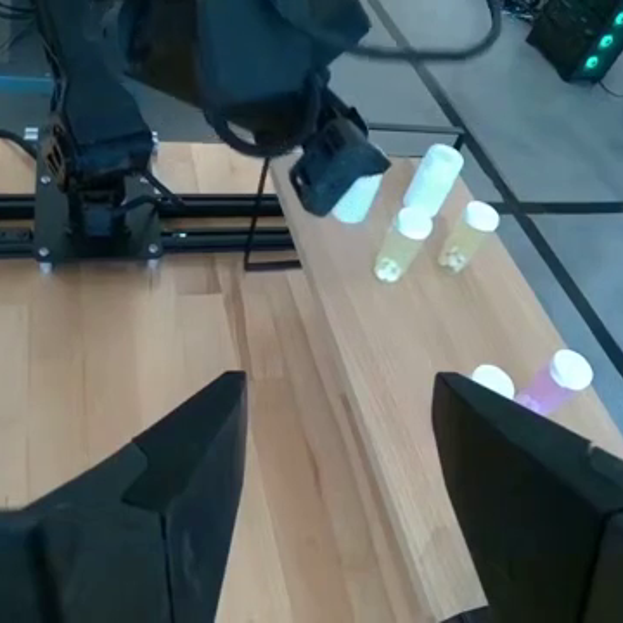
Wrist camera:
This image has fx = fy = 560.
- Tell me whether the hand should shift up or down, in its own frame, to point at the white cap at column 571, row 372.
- Down.
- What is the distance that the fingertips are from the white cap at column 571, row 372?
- 306 mm.
